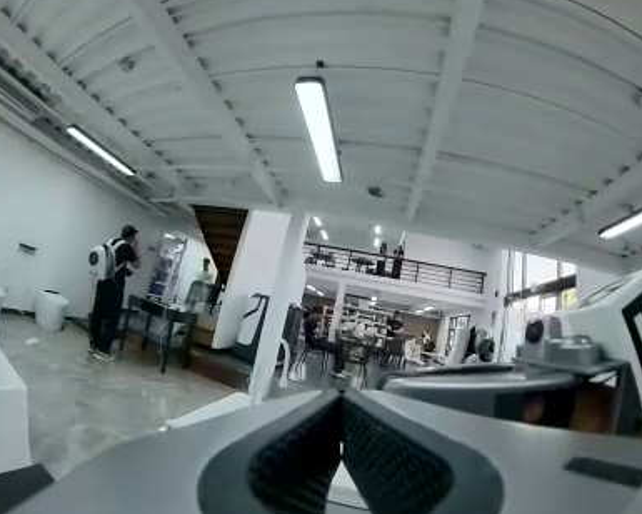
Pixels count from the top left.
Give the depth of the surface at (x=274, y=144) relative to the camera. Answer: 2.64 meters.
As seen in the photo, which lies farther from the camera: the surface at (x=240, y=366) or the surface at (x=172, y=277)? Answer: The surface at (x=172, y=277).
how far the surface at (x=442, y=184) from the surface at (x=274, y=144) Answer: 1.91 meters.
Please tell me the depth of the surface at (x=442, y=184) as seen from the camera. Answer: 2.57 meters.
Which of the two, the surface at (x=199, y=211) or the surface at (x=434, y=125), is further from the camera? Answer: The surface at (x=199, y=211).
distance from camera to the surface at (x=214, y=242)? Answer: 4.75 meters.
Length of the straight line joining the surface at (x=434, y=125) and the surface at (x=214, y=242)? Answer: 4.30 meters.
